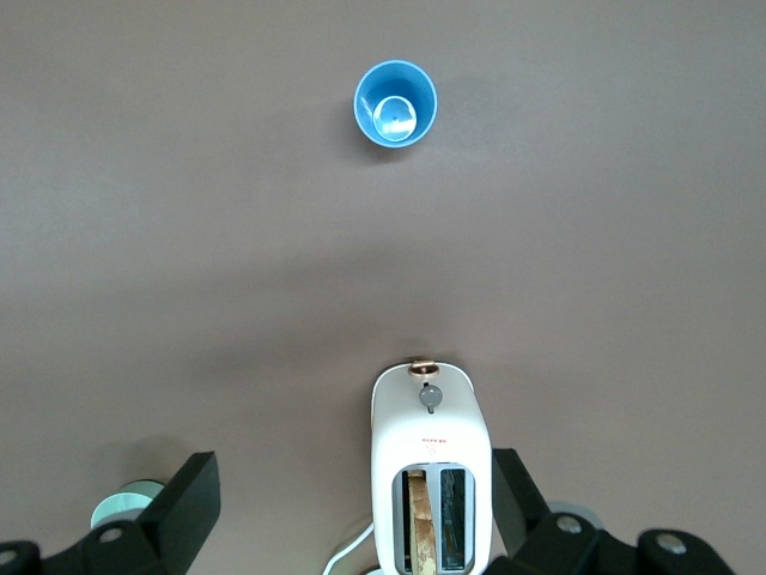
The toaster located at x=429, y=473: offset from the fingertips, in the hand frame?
Right by 64mm / down by 194mm / forward by 348mm.

